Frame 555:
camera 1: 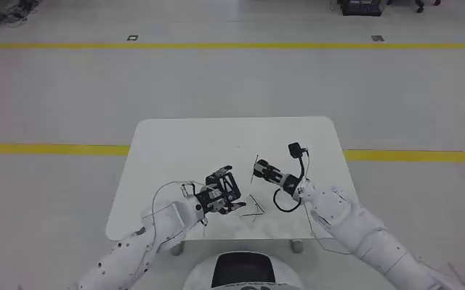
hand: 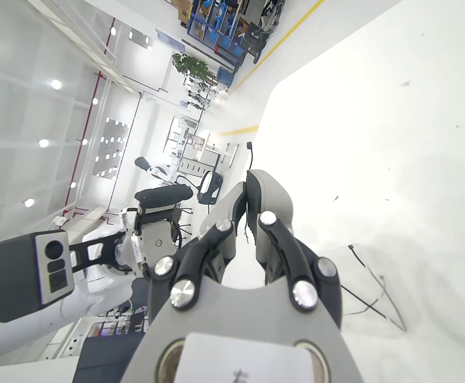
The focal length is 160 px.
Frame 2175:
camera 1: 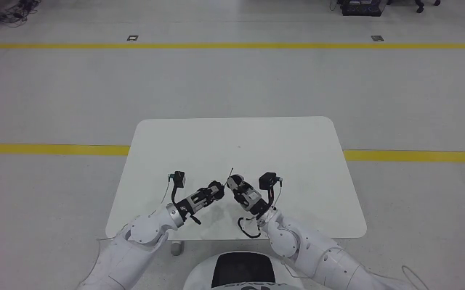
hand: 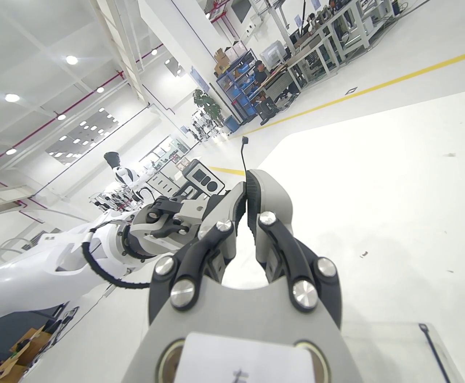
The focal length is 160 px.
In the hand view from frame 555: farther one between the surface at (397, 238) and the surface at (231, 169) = The surface at (231, 169).
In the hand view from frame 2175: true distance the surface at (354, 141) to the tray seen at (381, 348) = 395mm.
